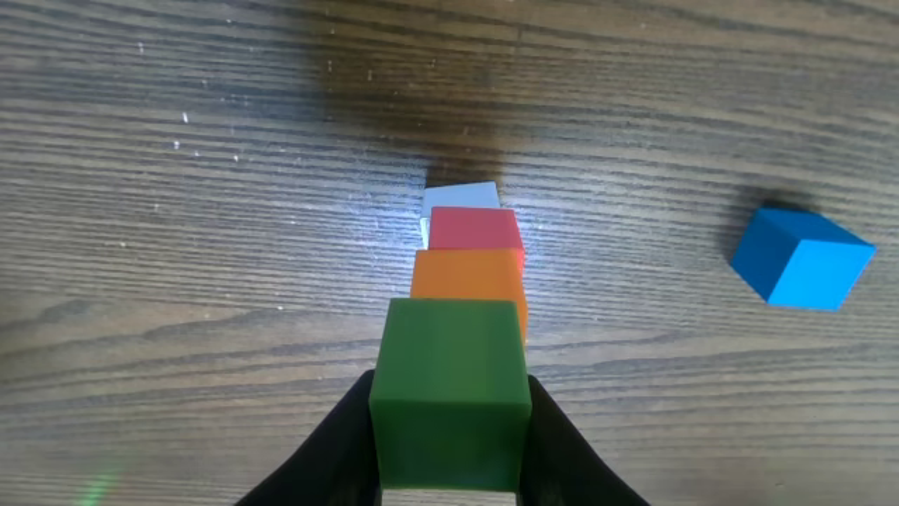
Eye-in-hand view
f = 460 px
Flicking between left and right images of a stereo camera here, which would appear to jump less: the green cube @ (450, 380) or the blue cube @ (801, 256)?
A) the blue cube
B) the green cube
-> A)
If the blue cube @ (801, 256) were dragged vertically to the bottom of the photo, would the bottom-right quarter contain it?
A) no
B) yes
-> B)
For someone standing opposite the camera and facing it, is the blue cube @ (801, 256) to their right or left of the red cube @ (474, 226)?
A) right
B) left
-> B)
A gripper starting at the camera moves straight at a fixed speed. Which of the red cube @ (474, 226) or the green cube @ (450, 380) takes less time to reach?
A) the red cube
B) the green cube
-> B)
